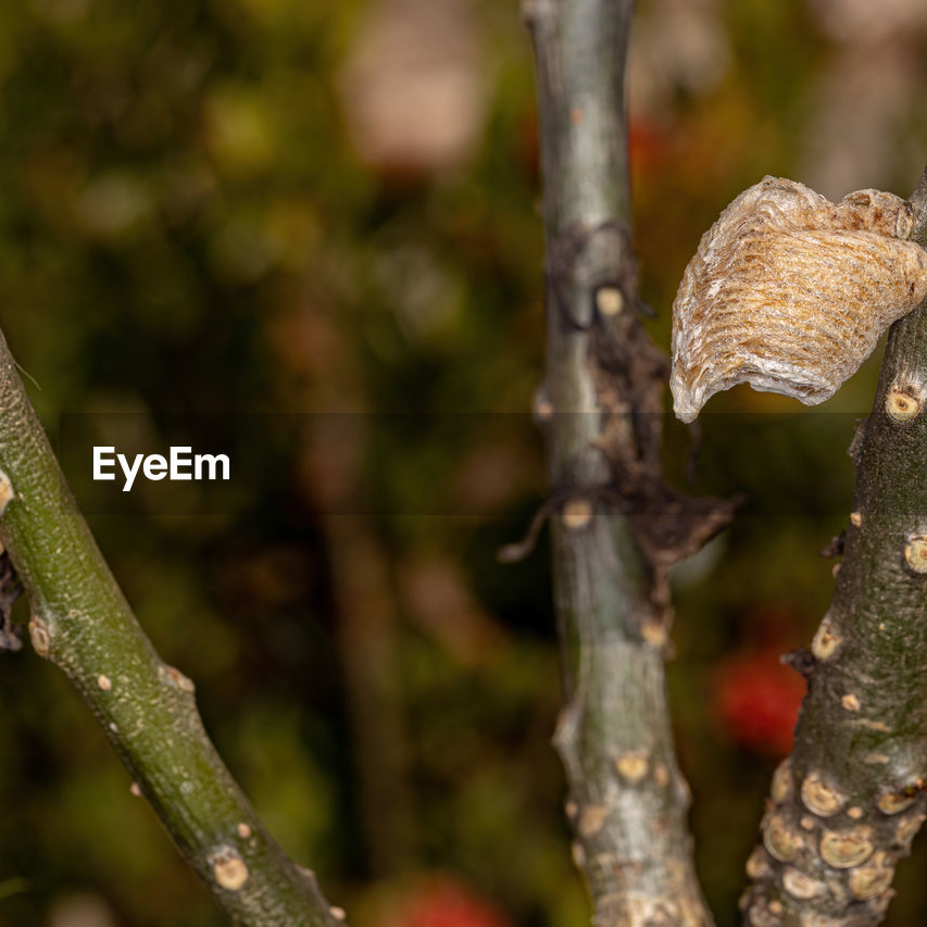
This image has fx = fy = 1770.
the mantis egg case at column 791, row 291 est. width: 2 cm
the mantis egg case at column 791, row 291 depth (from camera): 17 cm
